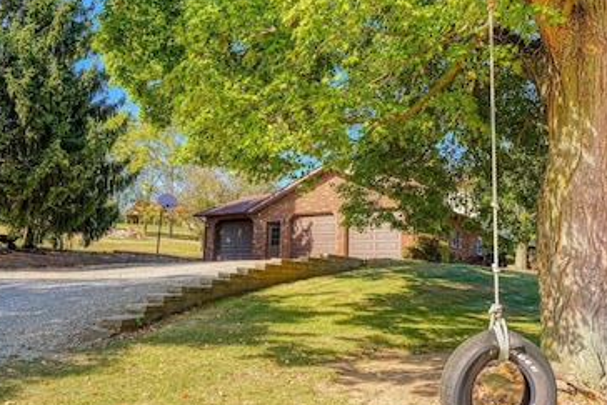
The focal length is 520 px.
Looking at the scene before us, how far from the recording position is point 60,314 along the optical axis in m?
10.1

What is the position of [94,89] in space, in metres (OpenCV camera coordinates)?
(-7.82, -4.34, 21.28)

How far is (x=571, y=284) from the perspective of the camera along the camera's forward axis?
18.0 feet

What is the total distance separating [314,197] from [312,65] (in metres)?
18.5

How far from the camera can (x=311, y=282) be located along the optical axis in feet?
49.3

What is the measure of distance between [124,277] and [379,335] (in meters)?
9.14

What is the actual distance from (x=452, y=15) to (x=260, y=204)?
22.2 meters

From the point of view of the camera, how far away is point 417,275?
15.9 metres

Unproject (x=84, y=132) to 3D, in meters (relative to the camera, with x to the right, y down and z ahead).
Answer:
(-7.89, -2.59, 20.56)

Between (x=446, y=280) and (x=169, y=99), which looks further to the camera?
(x=446, y=280)

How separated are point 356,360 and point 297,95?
386 centimetres

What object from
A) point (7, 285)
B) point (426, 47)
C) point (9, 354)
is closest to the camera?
point (426, 47)

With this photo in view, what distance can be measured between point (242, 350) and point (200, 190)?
3639cm

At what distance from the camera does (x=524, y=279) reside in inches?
719

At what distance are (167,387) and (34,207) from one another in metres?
16.2

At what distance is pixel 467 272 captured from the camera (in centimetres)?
1721

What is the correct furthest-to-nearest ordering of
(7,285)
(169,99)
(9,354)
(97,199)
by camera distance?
(97,199) > (7,285) > (169,99) > (9,354)

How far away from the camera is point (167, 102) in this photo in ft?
32.3

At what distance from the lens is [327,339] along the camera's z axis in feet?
28.5

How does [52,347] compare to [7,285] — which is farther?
[7,285]

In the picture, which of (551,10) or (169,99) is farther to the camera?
(169,99)

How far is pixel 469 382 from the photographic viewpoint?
326cm

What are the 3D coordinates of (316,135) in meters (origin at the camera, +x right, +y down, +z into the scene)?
(0.17, -0.77, 6.05)
